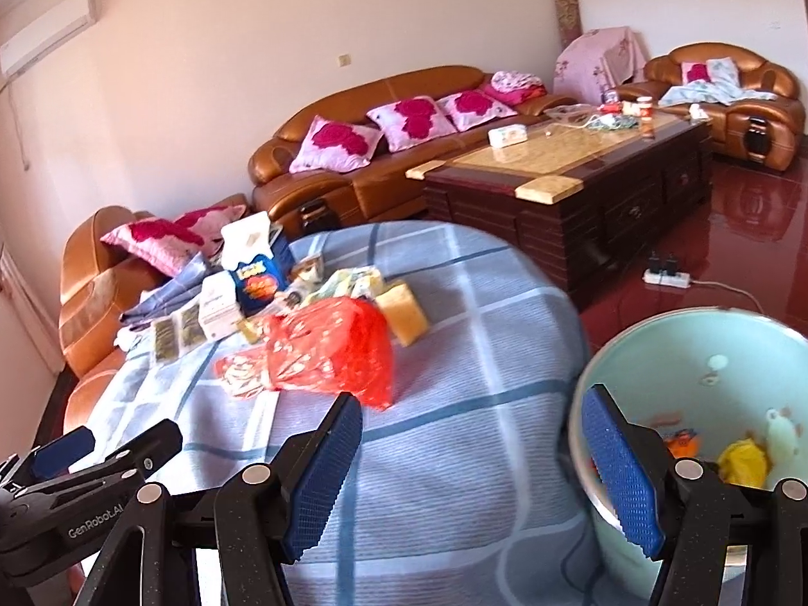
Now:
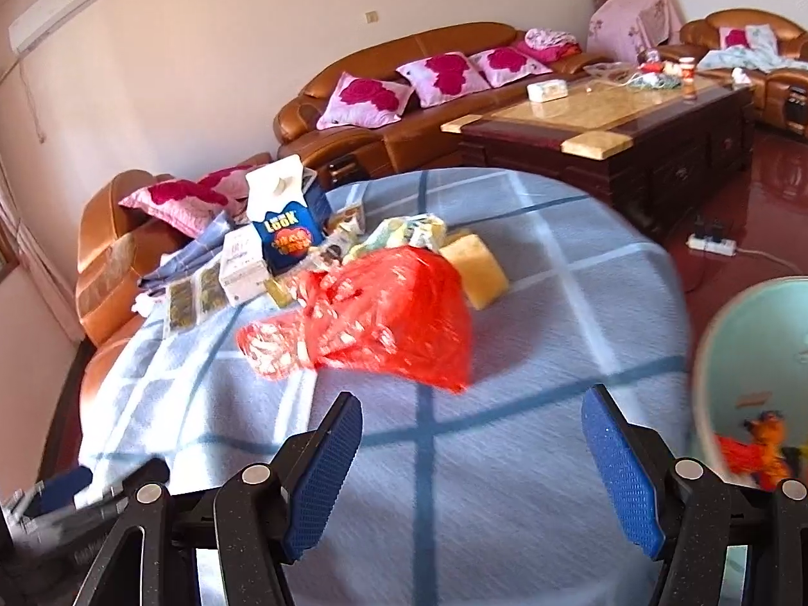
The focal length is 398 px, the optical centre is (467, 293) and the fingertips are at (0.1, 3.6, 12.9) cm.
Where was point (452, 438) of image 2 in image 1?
[373, 443]
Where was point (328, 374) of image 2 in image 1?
[286, 395]
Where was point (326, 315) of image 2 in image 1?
[283, 350]
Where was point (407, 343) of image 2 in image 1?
[342, 371]
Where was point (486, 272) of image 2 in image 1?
[410, 316]
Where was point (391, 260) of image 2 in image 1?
[333, 307]
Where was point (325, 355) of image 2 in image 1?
[282, 380]
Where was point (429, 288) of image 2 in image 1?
[359, 329]
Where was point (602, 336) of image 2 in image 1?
[495, 366]
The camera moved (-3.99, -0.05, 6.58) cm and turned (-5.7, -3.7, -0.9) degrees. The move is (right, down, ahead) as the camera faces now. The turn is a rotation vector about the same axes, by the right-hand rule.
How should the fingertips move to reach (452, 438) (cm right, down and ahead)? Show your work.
Match in image 1: (373, 443)
Lens distortion: too large to triangulate
Depth ≈ 20.0 cm
Right of the camera ≈ -0.8 cm
Down from the camera ≈ 7.6 cm
Offset = (right, down, depth) - fingertips = (-0.8, 7.6, 20.0) - (0.1, 3.6, 12.9) = (-0.9, 4.0, 7.1) cm
Between the fingers? no
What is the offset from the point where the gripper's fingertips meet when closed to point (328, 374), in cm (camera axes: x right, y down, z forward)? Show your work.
Match in image 1: (286, 395)
Lens distortion: too large to triangulate
Depth ≈ 26.4 cm
Right of the camera ≈ -9.7 cm
Down from the camera ≈ 5.7 cm
Offset = (right, down, depth) - fingertips = (-9.7, 5.7, 26.4) - (0.1, 3.6, 12.9) = (-9.8, 2.1, 13.5) cm
Between the fingers? no
